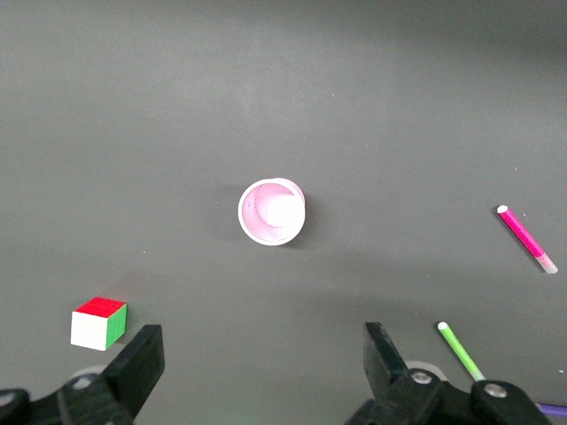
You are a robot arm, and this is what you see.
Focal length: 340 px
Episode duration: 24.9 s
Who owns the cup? I can't tell from the photo who owns the cup.
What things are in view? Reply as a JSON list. ["cup", "cube", "pink marker", "green marker", "purple marker", "black gripper fingers"]
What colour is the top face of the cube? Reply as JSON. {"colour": "red"}
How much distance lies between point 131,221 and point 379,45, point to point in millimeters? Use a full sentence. distance from point 131,221 to point 379,45 is roughly 483 millimetres
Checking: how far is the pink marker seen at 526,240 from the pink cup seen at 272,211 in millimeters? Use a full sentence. The distance from the pink marker seen at 526,240 to the pink cup seen at 272,211 is 390 millimetres.
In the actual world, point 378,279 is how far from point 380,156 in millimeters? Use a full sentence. Going straight from point 378,279 to point 380,156 covers 197 millimetres.
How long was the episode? The episode lasted 24.9 s.
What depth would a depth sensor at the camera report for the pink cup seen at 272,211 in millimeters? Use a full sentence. The pink cup seen at 272,211 has a depth from the camera of 542 millimetres.
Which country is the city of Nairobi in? Nairobi is in Kenya.
